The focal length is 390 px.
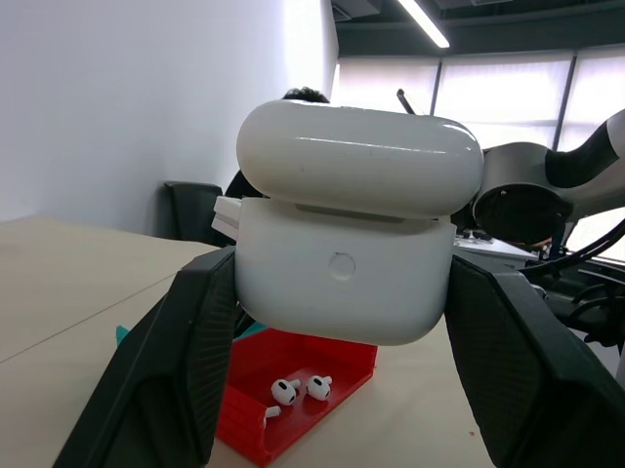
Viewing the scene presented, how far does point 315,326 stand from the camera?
0.293ft

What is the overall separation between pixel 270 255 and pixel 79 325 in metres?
0.352

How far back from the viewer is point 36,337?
325mm

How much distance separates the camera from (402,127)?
0.256 feet

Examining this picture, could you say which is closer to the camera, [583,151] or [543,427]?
[543,427]

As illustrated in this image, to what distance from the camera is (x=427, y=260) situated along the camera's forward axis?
0.085 meters

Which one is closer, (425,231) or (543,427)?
(543,427)

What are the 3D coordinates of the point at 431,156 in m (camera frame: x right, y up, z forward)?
(0.023, 0.016, 0.075)

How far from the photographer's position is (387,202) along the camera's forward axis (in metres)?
0.080

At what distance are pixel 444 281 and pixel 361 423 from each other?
0.753 ft

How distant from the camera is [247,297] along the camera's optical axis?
9.1cm

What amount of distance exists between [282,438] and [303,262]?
197 mm

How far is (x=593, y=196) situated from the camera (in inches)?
11.90

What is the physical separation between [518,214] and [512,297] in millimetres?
300

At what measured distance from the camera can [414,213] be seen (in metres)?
0.081

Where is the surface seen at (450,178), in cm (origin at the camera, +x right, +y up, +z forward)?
(2.7, 1.1, 7.6)

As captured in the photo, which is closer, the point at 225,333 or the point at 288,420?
the point at 225,333

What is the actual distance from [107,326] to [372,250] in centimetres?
35.9

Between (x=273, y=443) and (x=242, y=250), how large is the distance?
192 mm

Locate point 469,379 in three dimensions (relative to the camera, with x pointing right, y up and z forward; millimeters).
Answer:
(33, -31, 81)

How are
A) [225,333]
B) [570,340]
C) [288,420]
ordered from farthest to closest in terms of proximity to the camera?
[288,420] → [225,333] → [570,340]

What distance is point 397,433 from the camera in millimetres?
277

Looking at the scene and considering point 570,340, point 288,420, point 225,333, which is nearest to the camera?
point 570,340
